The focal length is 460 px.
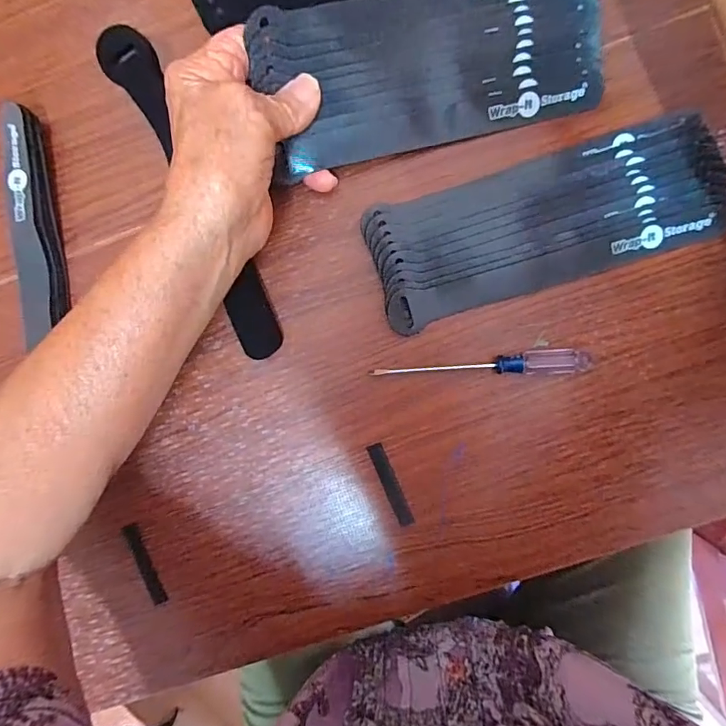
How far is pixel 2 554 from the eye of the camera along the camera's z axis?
0.665ft

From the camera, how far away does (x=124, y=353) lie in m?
0.211

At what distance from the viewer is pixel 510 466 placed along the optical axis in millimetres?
286

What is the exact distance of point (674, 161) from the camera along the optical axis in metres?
0.265

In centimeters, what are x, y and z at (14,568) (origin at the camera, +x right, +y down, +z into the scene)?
(-15.7, 9.2, 20.8)

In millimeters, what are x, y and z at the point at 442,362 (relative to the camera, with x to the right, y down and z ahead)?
(49, 0, 286)

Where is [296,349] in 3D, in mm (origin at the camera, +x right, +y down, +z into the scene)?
(-42, -8, 292)

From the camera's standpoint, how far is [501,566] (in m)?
0.288

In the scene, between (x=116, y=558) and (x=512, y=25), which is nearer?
(x=512, y=25)

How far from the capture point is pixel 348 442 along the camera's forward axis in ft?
0.952

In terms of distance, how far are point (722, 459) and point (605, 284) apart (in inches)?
4.95

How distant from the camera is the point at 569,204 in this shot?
27.2cm

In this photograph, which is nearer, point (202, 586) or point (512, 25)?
point (512, 25)

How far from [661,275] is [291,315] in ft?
0.736

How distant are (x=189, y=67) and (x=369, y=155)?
0.106 metres

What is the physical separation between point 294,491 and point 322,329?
10.4cm

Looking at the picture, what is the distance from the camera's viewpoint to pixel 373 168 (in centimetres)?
28.3

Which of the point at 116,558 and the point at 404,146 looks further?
the point at 116,558

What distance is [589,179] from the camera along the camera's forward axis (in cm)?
27.1

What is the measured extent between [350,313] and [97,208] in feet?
0.574

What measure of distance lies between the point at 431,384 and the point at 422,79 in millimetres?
178
